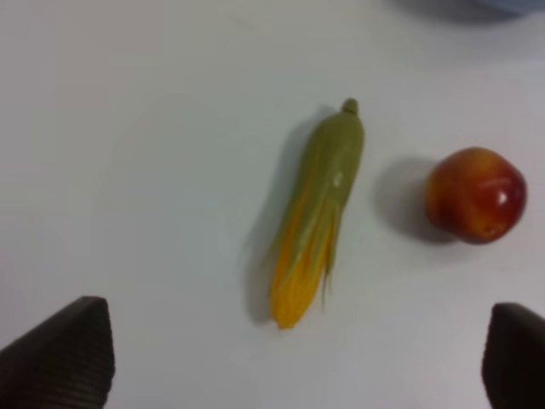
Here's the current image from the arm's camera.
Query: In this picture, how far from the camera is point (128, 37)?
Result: 18.2 inches
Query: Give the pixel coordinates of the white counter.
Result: (127, 128)
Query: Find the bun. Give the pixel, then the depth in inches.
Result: no bun in view
